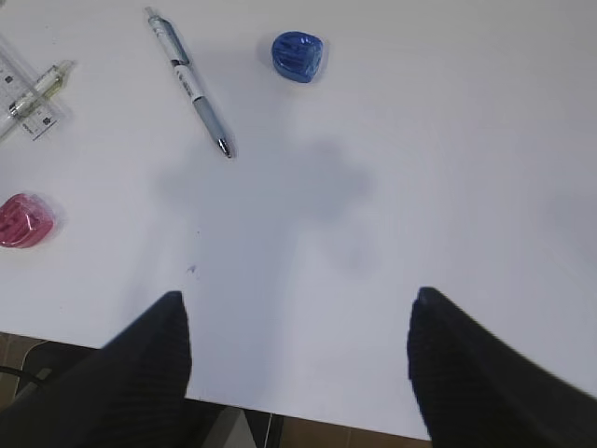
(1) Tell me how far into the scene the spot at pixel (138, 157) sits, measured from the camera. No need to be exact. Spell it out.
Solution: thirty-eight centimetres
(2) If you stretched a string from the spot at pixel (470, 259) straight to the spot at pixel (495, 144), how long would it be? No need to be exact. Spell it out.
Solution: ten centimetres
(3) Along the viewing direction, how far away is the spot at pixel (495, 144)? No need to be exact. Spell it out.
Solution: thirty-eight centimetres
